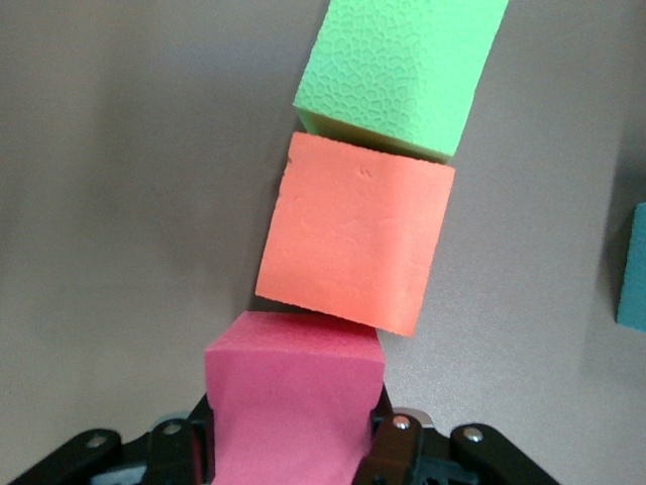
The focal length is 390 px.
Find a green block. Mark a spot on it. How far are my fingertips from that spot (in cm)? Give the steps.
Where the fingertips would meet: pixel (299, 386), depth ~ 16.4 cm
Green block: pixel (389, 83), depth ~ 13.7 cm
Forward = object depth - fingertip depth = 13.7 - 16.4 = -2.7 cm
Right of the fingertips ~ 3.3 cm
Down from the fingertips ~ -11.6 cm
Total distance = sqrt(forward**2 + right**2 + down**2) = sqrt((-2.7)**2 + 3.3**2 + (-11.6)**2) = 12.4 cm
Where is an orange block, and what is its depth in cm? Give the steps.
Pixel: (357, 219)
Edge pixels: (333, 314), (374, 152)
Apparent span = sqrt((374 - 333)**2 + (314 - 152)**2) = 167 px
Actual span ~ 5.9 cm
Depth = focal length * actual span / apparent span = 390 * 5.9 / 167 = 13.8 cm
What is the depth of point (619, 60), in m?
0.19
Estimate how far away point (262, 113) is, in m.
0.20
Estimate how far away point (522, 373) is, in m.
0.19
